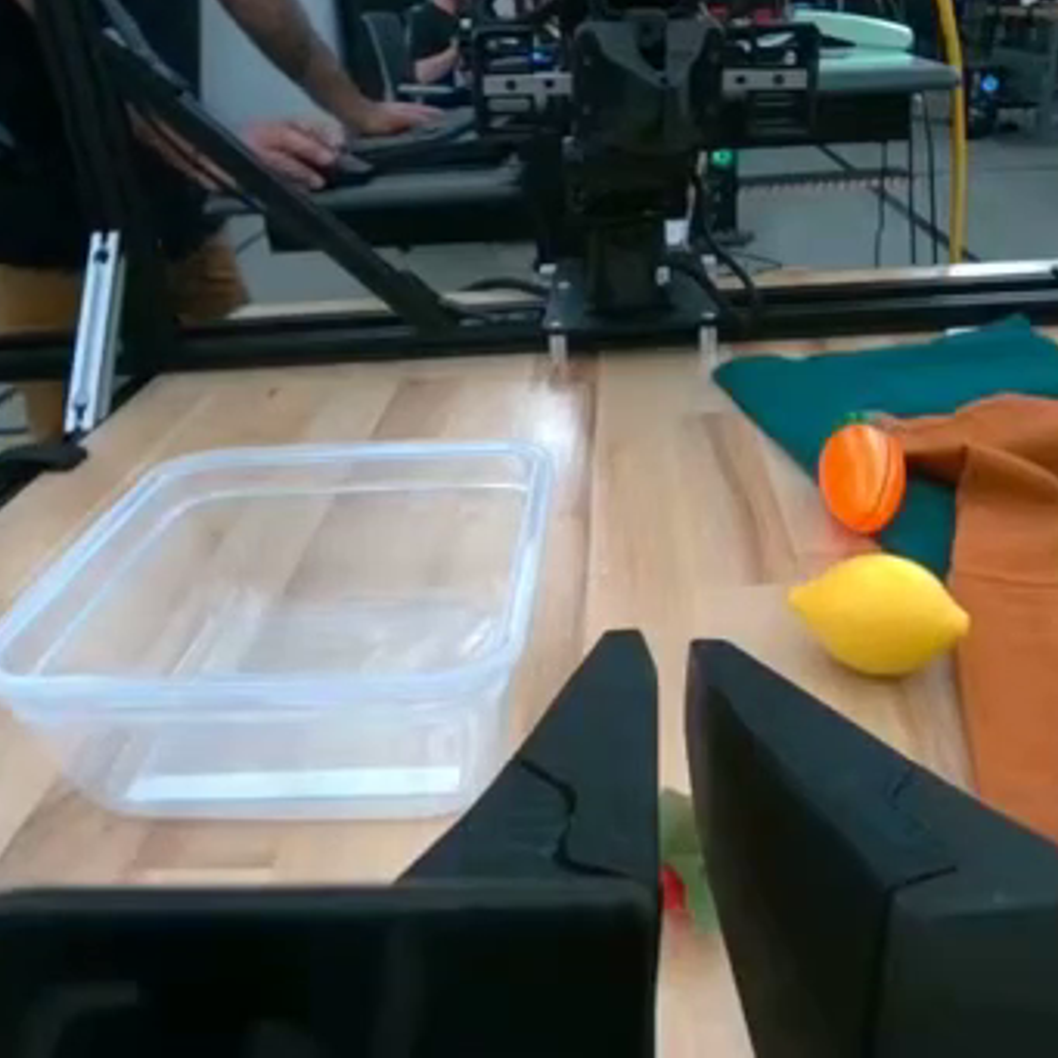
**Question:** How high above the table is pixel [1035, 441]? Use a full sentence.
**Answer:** Pixel [1035, 441] is 2.3 centimetres above the table.

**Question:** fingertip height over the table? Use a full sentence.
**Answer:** To bring its tips level with the table, the hand must descend 17.1 centimetres.

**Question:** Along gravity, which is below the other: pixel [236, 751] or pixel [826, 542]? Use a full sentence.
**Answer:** The one that's lower is pixel [826, 542].

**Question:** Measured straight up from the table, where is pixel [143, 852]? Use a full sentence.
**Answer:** Pixel [143, 852] is 0.0 centimetres above the table.

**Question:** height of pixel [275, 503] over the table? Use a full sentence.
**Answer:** Measured up from the table, pixel [275, 503] is at 4.5 centimetres.

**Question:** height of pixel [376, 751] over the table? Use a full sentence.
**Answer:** Pixel [376, 751] is 3.0 centimetres above the table.

